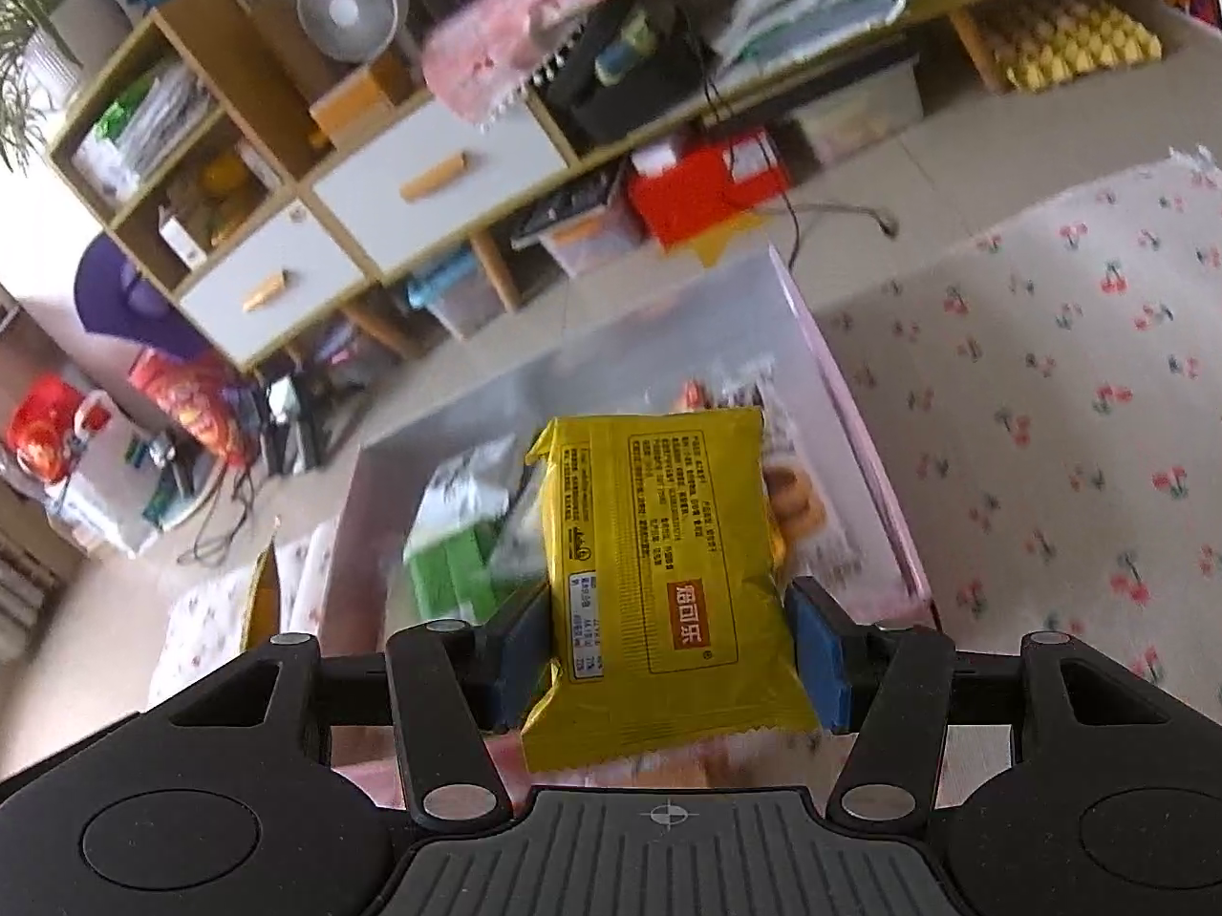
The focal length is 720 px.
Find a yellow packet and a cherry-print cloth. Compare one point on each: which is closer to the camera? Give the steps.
Yellow packet: pixel (671, 640), depth: about 12.5 cm
Cherry-print cloth: pixel (1148, 420), depth: about 22.5 cm
Compare the depths: 12.5 < 22.5
Answer: yellow packet
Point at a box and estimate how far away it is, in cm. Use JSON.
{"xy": [872, 110], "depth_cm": 98.0}
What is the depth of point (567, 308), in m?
1.13
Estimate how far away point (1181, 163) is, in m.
0.28
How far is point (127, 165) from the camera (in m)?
0.89
